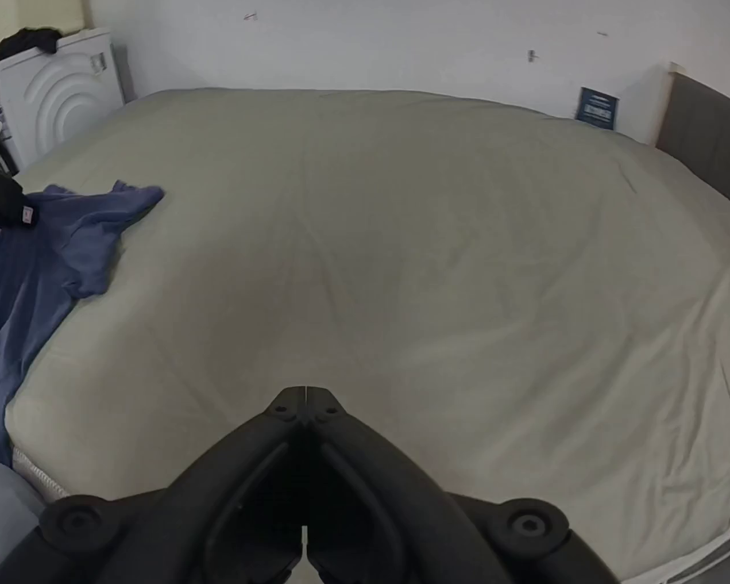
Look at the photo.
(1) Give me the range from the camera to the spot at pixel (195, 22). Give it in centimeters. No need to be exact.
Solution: 81 cm
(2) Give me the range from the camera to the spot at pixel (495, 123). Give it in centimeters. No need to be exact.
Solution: 70 cm
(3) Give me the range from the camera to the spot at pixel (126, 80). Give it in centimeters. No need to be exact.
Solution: 97 cm
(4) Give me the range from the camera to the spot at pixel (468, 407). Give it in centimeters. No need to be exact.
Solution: 24 cm
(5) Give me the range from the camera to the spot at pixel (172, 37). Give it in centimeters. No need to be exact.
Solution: 85 cm
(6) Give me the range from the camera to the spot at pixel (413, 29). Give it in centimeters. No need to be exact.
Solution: 82 cm
